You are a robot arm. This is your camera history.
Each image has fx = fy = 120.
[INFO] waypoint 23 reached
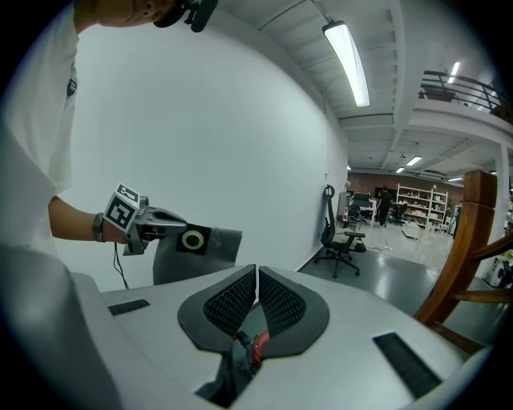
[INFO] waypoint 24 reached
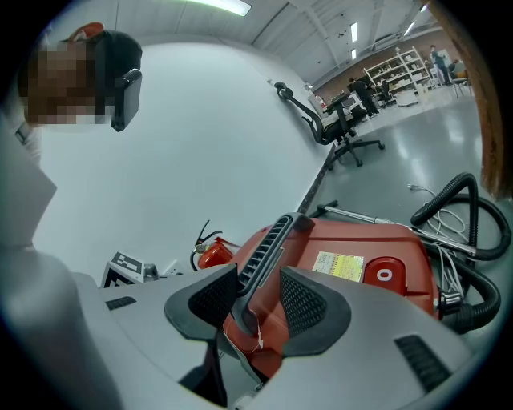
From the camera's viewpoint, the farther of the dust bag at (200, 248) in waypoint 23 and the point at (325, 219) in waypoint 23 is the point at (325, 219) in waypoint 23.
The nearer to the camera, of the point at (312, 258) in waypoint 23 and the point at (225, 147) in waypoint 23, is the point at (225, 147) in waypoint 23.
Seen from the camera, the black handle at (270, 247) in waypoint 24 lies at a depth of 0.114 m.
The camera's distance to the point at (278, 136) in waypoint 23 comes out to 0.797 m.
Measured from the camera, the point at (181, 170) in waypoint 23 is 0.451 m away.
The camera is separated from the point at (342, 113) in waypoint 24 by 0.750 m.
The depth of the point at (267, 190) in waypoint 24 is 0.758 m.
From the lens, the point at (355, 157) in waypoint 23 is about 3.875 m away.
